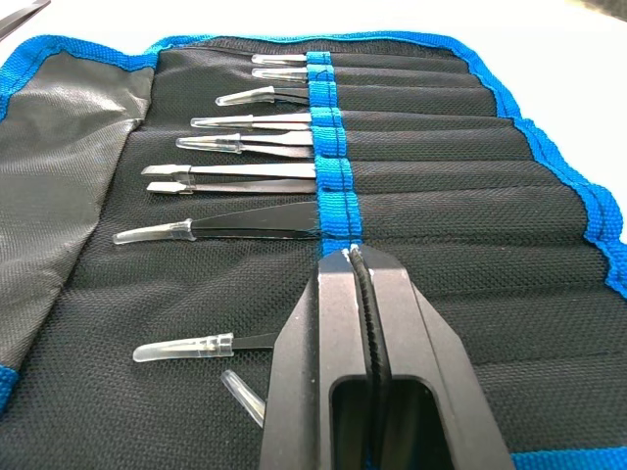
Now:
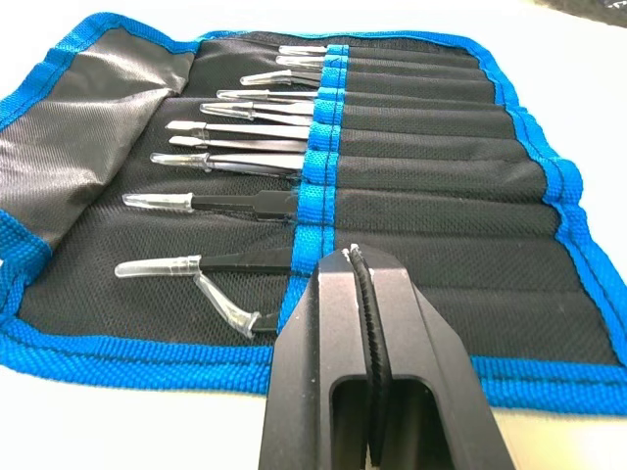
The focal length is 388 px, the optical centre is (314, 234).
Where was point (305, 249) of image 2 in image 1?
hidden
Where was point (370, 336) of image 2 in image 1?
on the gripper
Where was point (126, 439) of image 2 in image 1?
out of view
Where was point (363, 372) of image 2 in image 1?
on the gripper
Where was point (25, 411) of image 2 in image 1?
out of view
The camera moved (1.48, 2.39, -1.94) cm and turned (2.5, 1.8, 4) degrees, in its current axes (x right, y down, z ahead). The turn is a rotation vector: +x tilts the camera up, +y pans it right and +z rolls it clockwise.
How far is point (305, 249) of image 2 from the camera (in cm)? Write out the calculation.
Same point in image 1: hidden, so can't triangulate
Estimated depth ≈ 12.0 cm
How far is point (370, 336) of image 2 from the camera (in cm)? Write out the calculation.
Same point in image 1: it moves with the camera, so can't triangulate
Estimated depth ≈ 6.5 cm
